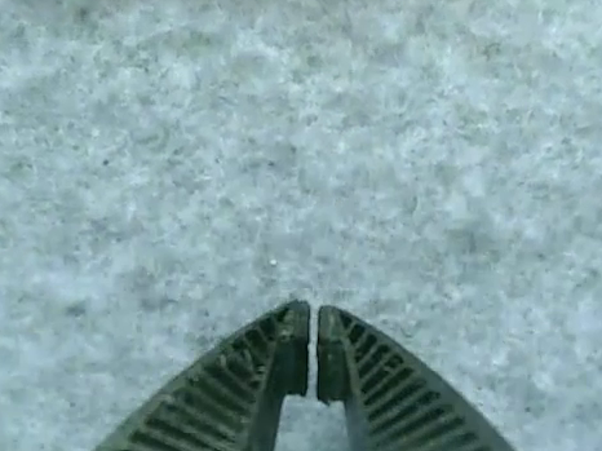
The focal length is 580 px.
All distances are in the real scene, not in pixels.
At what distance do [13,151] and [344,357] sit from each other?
105 mm

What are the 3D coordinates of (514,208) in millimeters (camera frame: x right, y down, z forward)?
(51, -4, 134)

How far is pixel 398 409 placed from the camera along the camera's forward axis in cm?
9.3

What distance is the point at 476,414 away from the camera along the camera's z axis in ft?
0.296

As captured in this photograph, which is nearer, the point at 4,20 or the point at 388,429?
the point at 388,429

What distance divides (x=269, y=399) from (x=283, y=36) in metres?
0.092

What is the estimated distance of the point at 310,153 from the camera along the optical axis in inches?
5.71

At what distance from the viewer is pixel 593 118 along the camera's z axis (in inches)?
5.26

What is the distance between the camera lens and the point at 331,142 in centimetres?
14.4

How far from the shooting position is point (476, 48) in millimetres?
141

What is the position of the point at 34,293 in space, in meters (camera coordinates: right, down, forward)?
(-0.066, 0.017, 0.153)

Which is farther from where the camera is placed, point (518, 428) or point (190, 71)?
point (190, 71)

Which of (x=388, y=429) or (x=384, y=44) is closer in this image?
(x=388, y=429)

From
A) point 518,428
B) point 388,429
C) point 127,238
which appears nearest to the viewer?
point 388,429

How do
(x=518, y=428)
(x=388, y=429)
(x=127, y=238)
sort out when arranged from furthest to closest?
(x=127, y=238) > (x=518, y=428) > (x=388, y=429)

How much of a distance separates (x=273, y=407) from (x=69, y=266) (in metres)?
0.073

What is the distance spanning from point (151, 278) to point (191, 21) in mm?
67

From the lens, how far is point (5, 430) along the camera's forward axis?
0.491ft

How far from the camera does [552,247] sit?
0.433 ft

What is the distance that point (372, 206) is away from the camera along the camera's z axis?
141 millimetres

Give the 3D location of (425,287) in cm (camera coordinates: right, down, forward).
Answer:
(2.9, 1.5, 13.6)

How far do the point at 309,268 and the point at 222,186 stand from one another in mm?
30
